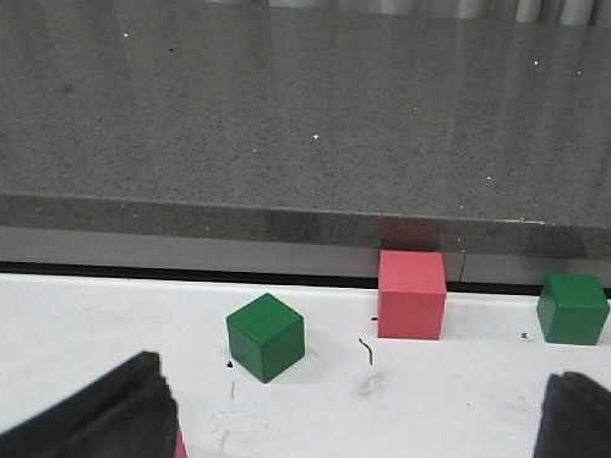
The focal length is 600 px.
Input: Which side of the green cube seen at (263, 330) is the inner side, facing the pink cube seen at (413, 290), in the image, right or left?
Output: right
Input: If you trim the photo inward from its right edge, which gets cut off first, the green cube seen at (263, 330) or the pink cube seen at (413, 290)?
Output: the pink cube
